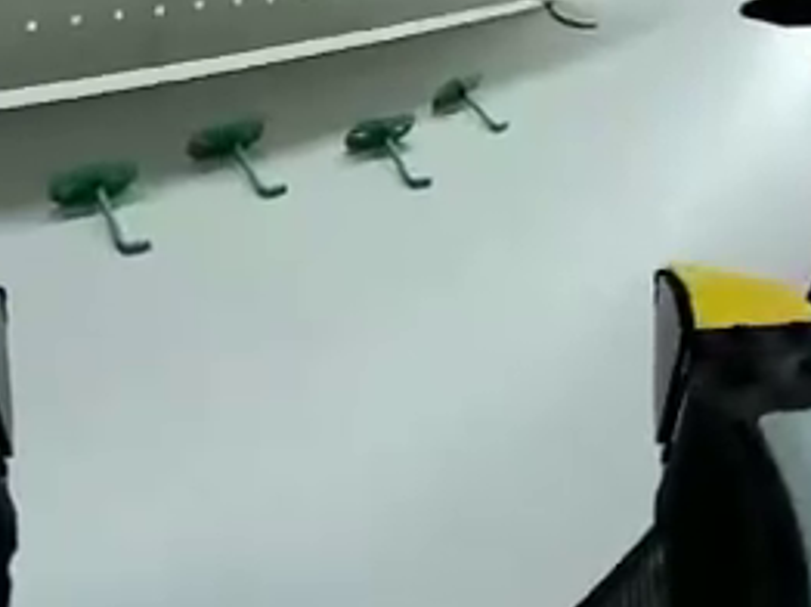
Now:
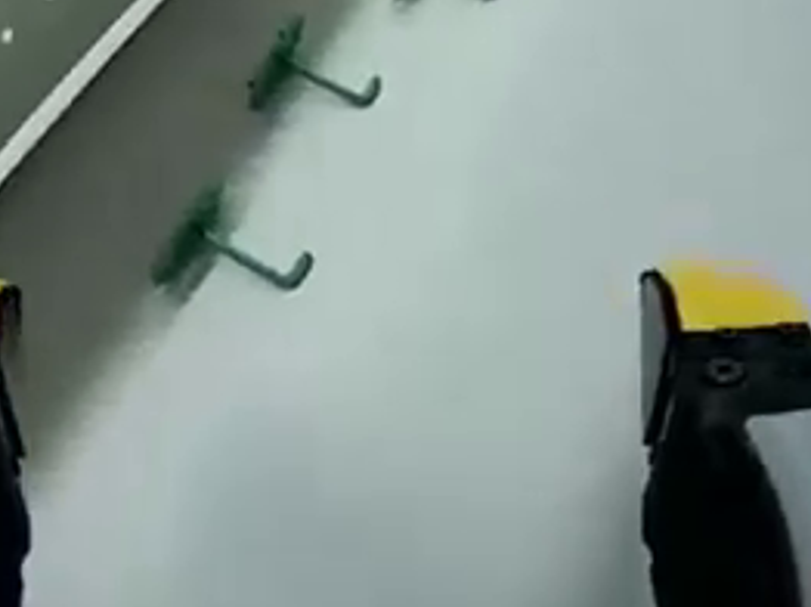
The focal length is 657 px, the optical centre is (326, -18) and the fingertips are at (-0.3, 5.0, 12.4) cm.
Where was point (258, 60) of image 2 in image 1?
[215, 126]
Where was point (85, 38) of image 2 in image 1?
[121, 62]
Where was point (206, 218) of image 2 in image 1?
[109, 186]
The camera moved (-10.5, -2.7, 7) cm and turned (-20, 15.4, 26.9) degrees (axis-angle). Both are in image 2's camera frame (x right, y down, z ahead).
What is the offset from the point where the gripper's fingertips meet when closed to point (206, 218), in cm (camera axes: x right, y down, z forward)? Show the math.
In image 1: (109, 186)
Lens distortion: significant, but it mostly cancels in the depth
Without the rotation = (109, 186) rotated by (20, -15.4, -26.9) degrees = (-7, 86)
Shift in x = -7 − 206 = -213 px
Pixels from centre = -7 − 326 = -333 px
Depth = (focal length × move right − pixels from centre × move ahead) ÷ shift = (657 × (-10.5) − (-333) × 7) ÷ (-213) = (-6898.5 − (-2331)) ÷ (-213) = -4567.5 ÷ (-213) = 21.4 cm
Right of the camera ≈ -4.2 cm
Down from the camera ≈ 8.2 cm
Offset = (right, down, depth) − fingertips = (-4.2, 8.2, 21.4) − (-0.3, 5.0, 12.4) = (-3.9, 3.2, 9.0) cm
Between the fingers? no
